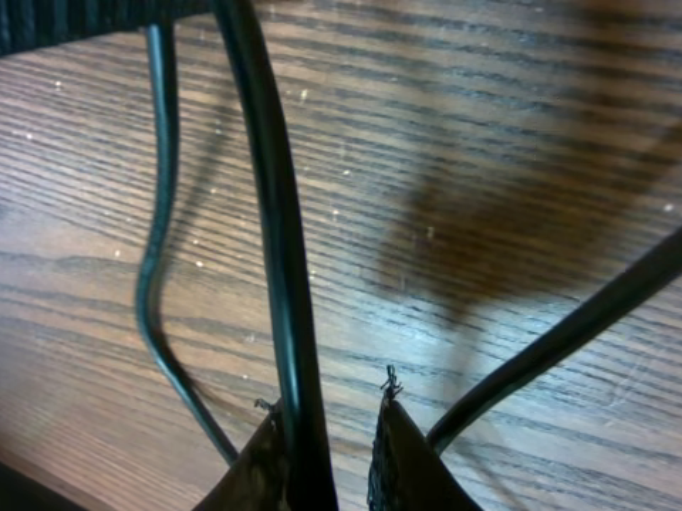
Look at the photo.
[INFO] the surface at (39, 288) vs the surface at (330, 337) closest: The surface at (330, 337)
[INFO] lens-to-surface at (34, 284) distance: 175 millimetres
[INFO] the surface at (658, 266) depth value: 83 millimetres
